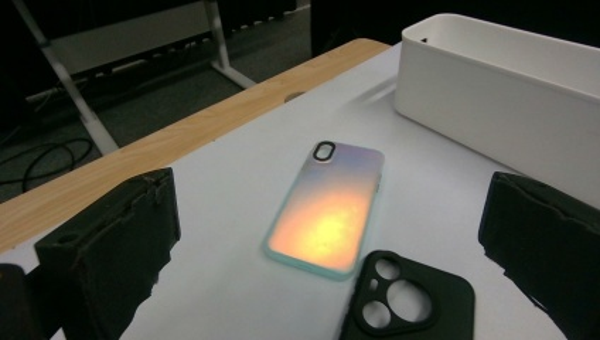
### Looking at the gripper camera image, is the iridescent phone case at 327,207 wider than 10 centimeters? Write 1 for yes and 0 for no.
0

### In this photo, which way must the iridescent phone case at 327,207 travel vertically to reach the black phone case at 411,301: up or down?
Down

### Right or left? Which way must the black phone case at 411,301 be moved for it to appear horizontally centred in the photo?
Left

